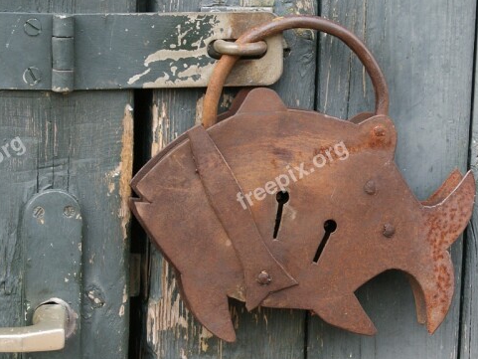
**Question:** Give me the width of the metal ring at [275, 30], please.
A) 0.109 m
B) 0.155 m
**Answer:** A)

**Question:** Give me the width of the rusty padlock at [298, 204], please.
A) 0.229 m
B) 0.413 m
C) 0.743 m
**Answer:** A)

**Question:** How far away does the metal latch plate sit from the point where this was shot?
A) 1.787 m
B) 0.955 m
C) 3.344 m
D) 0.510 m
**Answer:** B)

